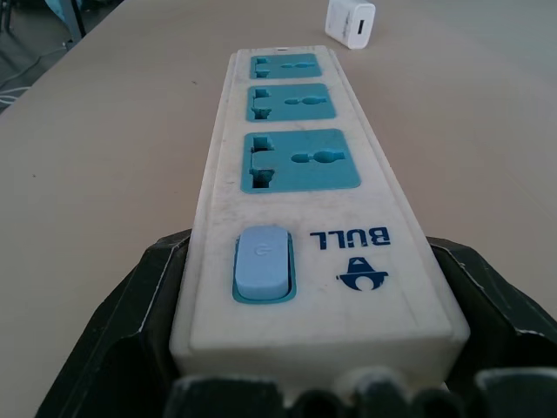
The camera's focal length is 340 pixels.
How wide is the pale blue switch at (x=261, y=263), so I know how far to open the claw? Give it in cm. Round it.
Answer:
~1 cm
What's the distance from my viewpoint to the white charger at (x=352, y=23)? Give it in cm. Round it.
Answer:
~26 cm
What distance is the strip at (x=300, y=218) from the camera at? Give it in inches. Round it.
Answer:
~3 in
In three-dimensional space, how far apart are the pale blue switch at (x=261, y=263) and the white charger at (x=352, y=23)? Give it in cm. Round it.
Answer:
~26 cm
